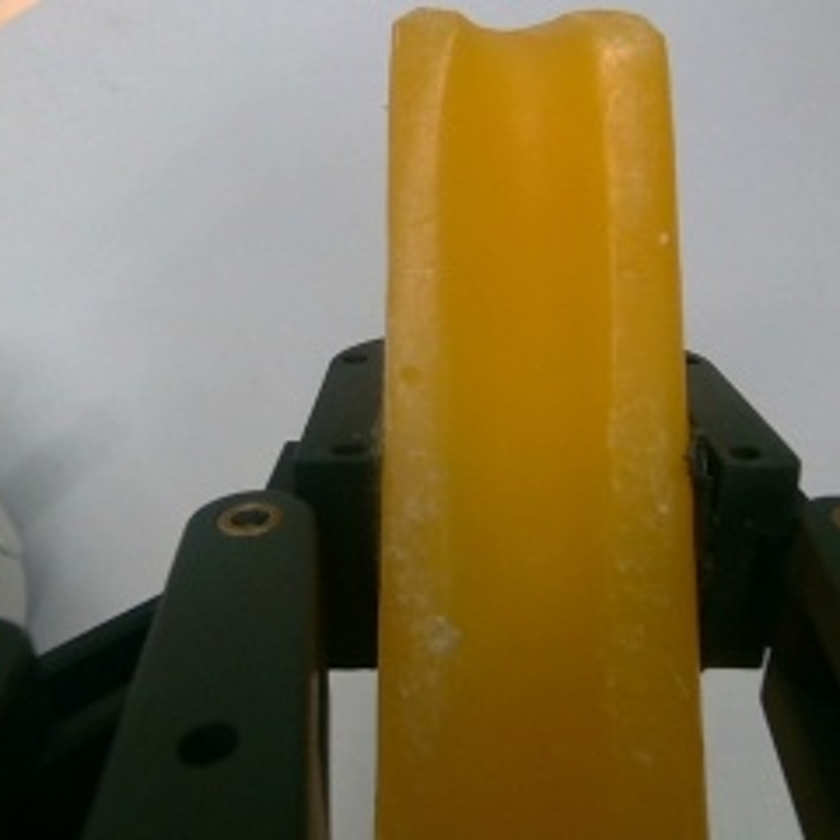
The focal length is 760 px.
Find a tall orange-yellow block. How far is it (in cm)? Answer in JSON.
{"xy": [540, 729], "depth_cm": 7.4}
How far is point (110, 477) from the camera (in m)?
0.233
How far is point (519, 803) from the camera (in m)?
0.073
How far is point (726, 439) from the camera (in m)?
0.084
